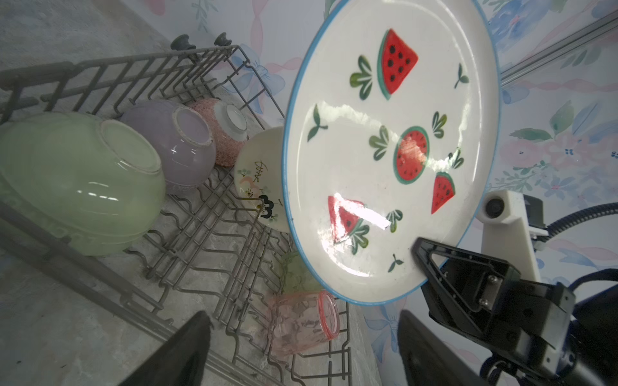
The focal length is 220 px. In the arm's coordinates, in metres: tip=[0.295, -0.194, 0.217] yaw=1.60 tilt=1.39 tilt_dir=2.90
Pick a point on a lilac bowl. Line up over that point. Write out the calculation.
Lilac bowl: at (180, 147)
Going straight down, the gripper lands at: (94, 375)
Offset right in the picture ~ -0.052 m (measured in the arm's xy plane; from this camera angle, the point appears right of the landing spot)
Offset up in the picture ~ 0.179 m
Picture right, in the arm's axes = (cos(yaw), sin(yaw)) = (cos(1.60), sin(1.60)) = (-0.029, 1.000)
Picture up, in the arm's axes = (-sin(yaw), cos(yaw)) = (-1.000, -0.029)
Move = offset right * picture right + offset up * picture up = -0.052 * (-0.029, 1.000) + 0.179 * (-1.000, -0.029) = (-0.177, -0.057) m
Goal = tip + move = (0.295, -0.194) + (-0.177, -0.057) = (0.118, -0.251) m
Distance to move = sqrt((-0.177)**2 + (-0.057)**2) = 0.186 m
Lined up before moving (within 0.02 m)? 0.186 >= 0.02, so no
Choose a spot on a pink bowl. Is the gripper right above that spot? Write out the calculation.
Pink bowl: at (227, 130)
Going straight down, the gripper lands at: (94, 375)
Offset right in the picture ~ -0.009 m (measured in the arm's xy plane; from this camera angle, the point appears right of the landing spot)
Offset up in the picture ~ 0.290 m
Picture right, in the arm's axes = (cos(yaw), sin(yaw)) = (cos(1.60), sin(1.60)) = (-0.029, 1.000)
Picture up, in the arm's axes = (-sin(yaw), cos(yaw)) = (-1.000, -0.029)
Move = offset right * picture right + offset up * picture up = -0.009 * (-0.029, 1.000) + 0.290 * (-1.000, -0.029) = (-0.290, -0.017) m
Goal = tip + move = (0.295, -0.194) + (-0.290, -0.017) = (0.005, -0.211) m
Distance to move = sqrt((-0.290)**2 + (-0.017)**2) = 0.290 m
Lined up (within 0.02 m)? 0.290 >= 0.02, so no
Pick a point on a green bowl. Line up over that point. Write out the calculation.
Green bowl: at (76, 180)
Going straight down, the gripper lands at: (94, 375)
Offset right in the picture ~ -0.092 m
Offset up in the picture ~ 0.080 m
Picture right, in the arm's axes = (cos(yaw), sin(yaw)) = (cos(1.60), sin(1.60)) = (-0.029, 1.000)
Picture up, in the arm's axes = (-sin(yaw), cos(yaw)) = (-1.000, -0.029)
Move = offset right * picture right + offset up * picture up = -0.092 * (-0.029, 1.000) + 0.080 * (-1.000, -0.029) = (-0.077, -0.094) m
Goal = tip + move = (0.295, -0.194) + (-0.077, -0.094) = (0.218, -0.288) m
Distance to move = sqrt((-0.077)**2 + (-0.094)**2) = 0.122 m
Lined up before moving (within 0.02 m)? 0.122 >= 0.02, so no
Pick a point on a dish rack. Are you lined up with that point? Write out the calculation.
Dish rack: at (214, 234)
Going straight down, the gripper lands at: (94, 375)
Offset right in the picture ~ 0.058 m
Offset up in the picture ~ 0.162 m
Picture right, in the arm's axes = (cos(yaw), sin(yaw)) = (cos(1.60), sin(1.60)) = (-0.029, 1.000)
Picture up, in the arm's axes = (-sin(yaw), cos(yaw)) = (-1.000, -0.029)
Move = offset right * picture right + offset up * picture up = 0.058 * (-0.029, 1.000) + 0.162 * (-1.000, -0.029) = (-0.164, 0.053) m
Goal = tip + move = (0.295, -0.194) + (-0.164, 0.053) = (0.131, -0.141) m
Distance to move = sqrt((-0.164)**2 + 0.053**2) = 0.172 m
Lined up (within 0.02 m)? 0.172 >= 0.02, so no
